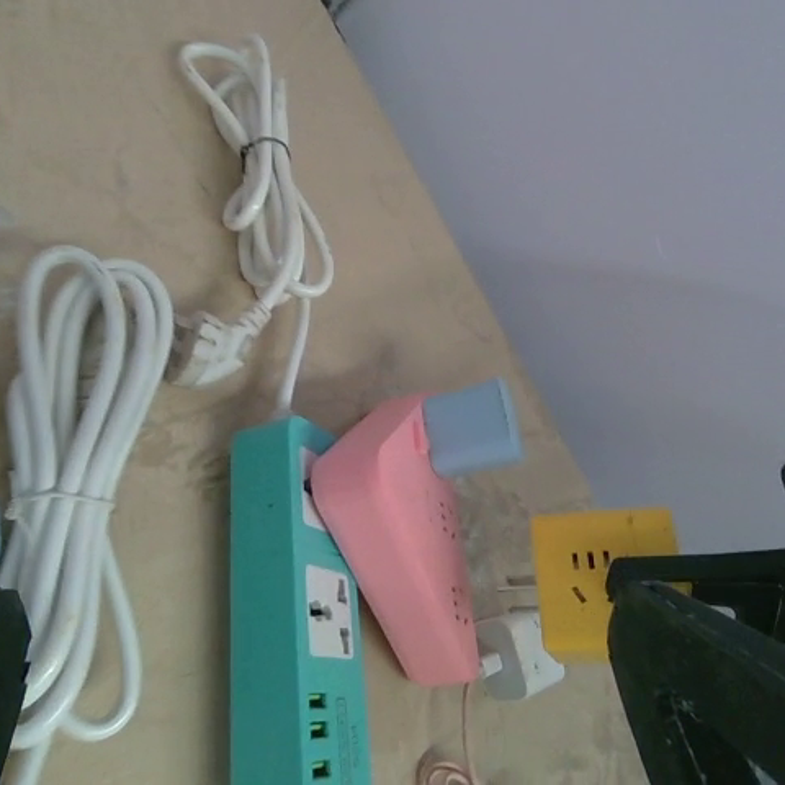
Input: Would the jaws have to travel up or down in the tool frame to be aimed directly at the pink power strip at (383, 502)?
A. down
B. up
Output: A.
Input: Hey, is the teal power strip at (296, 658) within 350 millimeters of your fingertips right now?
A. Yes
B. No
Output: A.
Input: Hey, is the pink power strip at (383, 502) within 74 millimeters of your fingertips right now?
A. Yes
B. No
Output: B.
